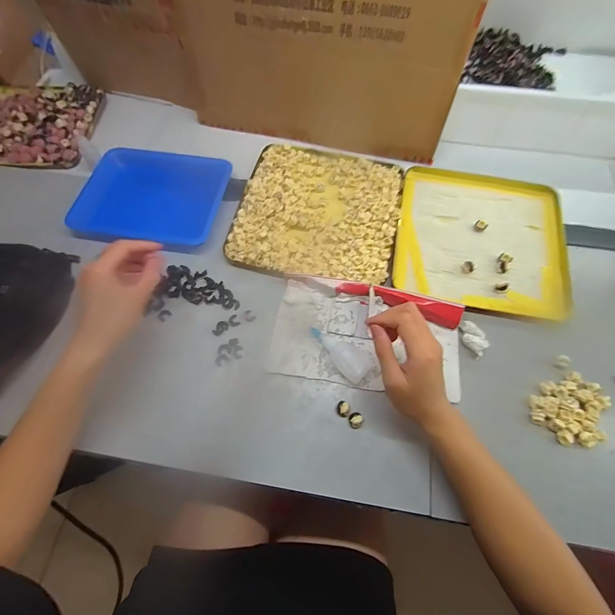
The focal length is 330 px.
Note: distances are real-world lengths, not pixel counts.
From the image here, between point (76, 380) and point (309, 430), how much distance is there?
0.823 feet

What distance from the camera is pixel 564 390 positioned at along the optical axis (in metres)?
0.388

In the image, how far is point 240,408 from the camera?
15.69 inches

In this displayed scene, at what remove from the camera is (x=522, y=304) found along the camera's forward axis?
44.7 cm

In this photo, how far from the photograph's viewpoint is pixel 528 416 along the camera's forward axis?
0.387 metres

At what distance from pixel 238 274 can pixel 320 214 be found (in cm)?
15.7

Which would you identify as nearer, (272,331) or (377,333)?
(377,333)

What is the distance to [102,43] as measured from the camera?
0.555 meters

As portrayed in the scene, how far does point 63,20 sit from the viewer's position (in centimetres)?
54.8

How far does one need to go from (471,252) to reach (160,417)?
476 mm

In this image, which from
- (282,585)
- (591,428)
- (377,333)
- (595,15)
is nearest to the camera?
(377,333)

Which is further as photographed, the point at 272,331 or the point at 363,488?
the point at 272,331

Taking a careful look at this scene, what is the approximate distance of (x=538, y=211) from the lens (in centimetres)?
49.7

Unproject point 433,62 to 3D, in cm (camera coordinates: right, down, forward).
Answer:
(17.7, -34.5, 46.3)

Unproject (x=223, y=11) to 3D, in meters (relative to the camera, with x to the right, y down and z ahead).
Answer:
(-0.117, -0.412, 0.457)

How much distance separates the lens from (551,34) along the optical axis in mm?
659

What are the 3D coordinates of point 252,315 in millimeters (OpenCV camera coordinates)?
(-76, 10, 448)

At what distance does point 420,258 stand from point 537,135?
30.0 cm

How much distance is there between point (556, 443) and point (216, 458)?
1.272 feet

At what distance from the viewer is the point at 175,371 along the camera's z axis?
16.11 inches

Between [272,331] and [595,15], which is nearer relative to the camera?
[272,331]

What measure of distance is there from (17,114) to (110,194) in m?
0.273

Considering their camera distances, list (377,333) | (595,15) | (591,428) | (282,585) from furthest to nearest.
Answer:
(595,15), (282,585), (591,428), (377,333)
